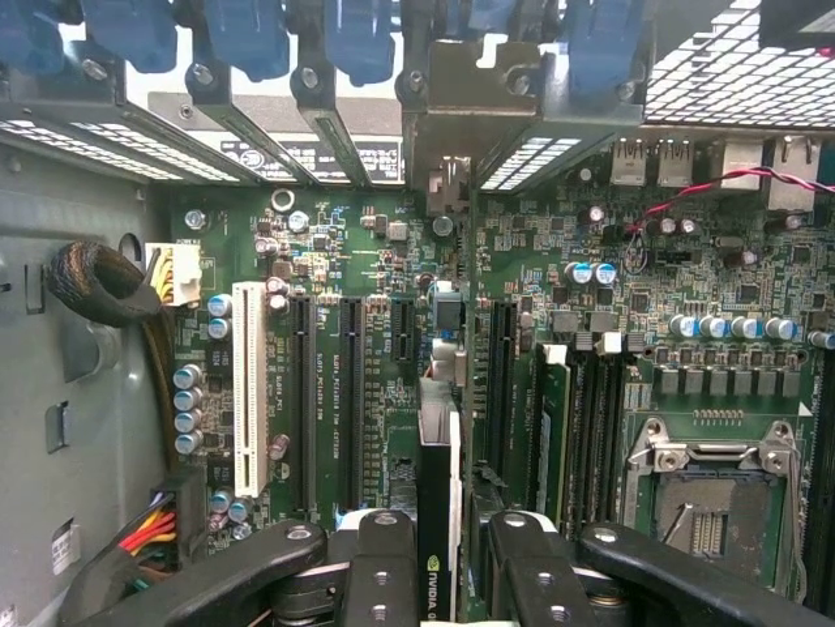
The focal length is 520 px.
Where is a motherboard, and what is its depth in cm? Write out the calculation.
Position in the image: (630, 371)
Endpoints: (175, 380), (822, 375)
Span in the image = √((822 − 175)² + (380 − 375)²) = 647 px
Physical span ≈ 27.3 cm
Depth = focal length × physical span ÷ span in the image = 520 × 27.3 ÷ 647 = 21.9 cm
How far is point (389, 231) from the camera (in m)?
0.209
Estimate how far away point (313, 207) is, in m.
0.208
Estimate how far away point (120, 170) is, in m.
0.171
